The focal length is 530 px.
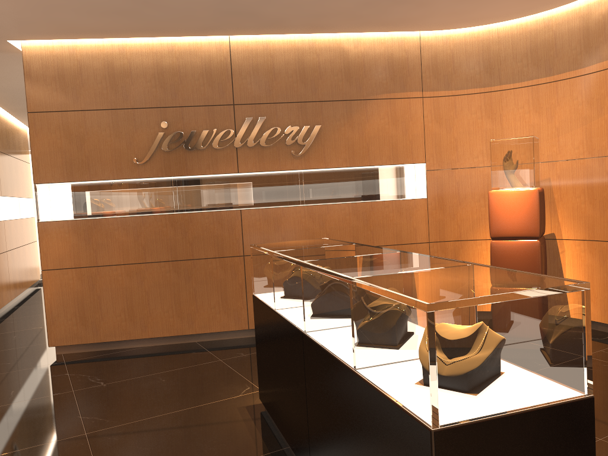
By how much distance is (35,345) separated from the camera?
6.15 m

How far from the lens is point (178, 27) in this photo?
5.25 meters

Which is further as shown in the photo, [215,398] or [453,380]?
[215,398]

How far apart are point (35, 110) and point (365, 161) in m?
3.57

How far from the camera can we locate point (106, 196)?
5.65 m

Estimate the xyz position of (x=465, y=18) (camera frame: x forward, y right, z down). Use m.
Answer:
(5.52, 1.70, -2.20)

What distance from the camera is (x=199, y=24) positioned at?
5.22m

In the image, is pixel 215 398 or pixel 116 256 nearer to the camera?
pixel 215 398

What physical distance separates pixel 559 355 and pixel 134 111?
5.03 meters

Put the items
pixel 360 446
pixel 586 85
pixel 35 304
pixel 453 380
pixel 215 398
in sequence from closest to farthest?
pixel 453 380, pixel 360 446, pixel 215 398, pixel 586 85, pixel 35 304

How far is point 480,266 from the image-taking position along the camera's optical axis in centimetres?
216

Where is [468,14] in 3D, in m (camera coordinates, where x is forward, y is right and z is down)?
(5.39, 1.68, -2.19)

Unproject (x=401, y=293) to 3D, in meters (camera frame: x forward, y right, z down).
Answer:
(1.70, 0.31, 0.21)

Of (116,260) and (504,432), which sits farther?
(116,260)

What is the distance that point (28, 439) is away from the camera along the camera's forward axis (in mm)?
3622

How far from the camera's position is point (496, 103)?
5.89 m

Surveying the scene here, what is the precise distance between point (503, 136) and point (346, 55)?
198cm

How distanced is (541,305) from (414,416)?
0.53 metres

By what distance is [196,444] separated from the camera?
340 cm

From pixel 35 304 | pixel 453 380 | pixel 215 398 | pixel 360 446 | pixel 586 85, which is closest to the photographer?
pixel 453 380

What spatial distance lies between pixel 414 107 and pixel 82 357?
454 centimetres

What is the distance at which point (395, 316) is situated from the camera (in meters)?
1.72

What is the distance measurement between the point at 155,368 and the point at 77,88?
9.93 ft
